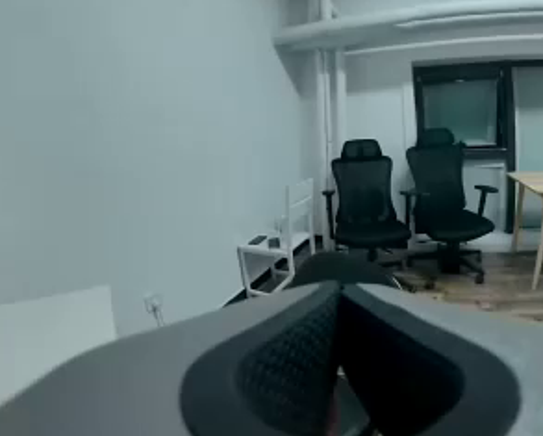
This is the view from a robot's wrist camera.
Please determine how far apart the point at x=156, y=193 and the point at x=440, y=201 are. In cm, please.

~212 cm

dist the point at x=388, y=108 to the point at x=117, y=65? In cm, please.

~224 cm

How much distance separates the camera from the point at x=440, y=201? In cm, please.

~210 cm

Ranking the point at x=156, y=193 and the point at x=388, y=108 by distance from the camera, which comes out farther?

The point at x=388, y=108

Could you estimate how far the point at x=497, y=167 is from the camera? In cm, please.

~218 cm

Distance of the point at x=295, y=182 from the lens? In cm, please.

~278 cm

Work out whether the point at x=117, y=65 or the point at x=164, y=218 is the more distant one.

The point at x=164, y=218

